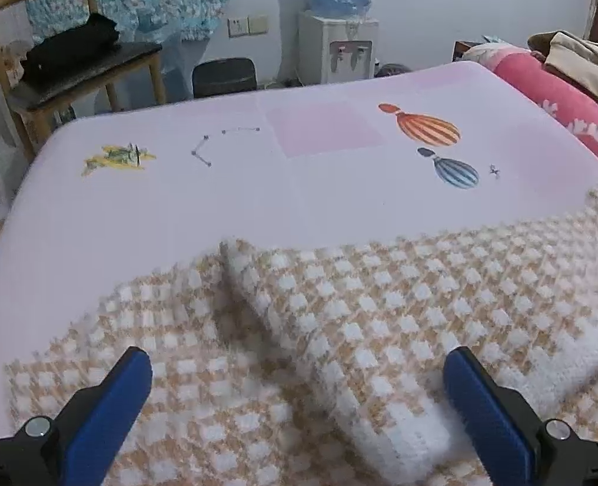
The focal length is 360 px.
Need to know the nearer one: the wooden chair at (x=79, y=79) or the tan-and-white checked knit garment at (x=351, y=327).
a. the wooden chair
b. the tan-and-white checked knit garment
b.
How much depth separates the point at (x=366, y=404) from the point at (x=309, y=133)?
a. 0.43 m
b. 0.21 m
b.
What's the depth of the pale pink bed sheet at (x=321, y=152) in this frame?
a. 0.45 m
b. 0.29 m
b.
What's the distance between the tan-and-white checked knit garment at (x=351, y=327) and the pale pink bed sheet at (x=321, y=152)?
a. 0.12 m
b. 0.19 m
b.
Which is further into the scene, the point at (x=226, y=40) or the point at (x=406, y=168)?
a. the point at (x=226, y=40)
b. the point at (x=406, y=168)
a.
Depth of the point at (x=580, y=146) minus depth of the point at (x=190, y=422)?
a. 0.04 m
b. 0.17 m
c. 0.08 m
b.
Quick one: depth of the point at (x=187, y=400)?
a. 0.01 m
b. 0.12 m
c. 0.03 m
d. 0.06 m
b.
